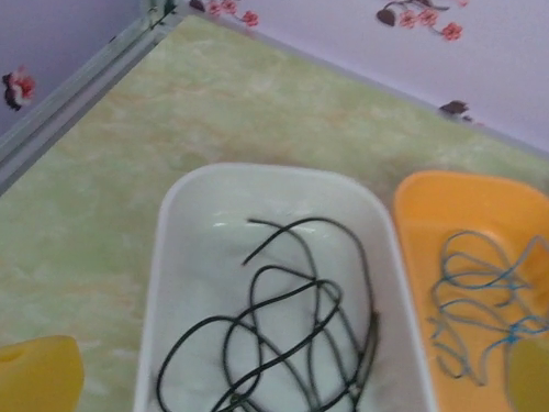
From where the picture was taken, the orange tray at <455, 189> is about 0.364 metres away.
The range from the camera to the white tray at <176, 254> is 0.305 metres.
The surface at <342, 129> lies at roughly 0.457 metres from the camera.
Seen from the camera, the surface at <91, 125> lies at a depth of 0.392 metres.
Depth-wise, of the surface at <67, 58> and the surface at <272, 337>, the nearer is the surface at <272, 337>.
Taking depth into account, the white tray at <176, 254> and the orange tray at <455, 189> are 0.236 metres apart.
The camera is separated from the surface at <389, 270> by 0.298 metres.
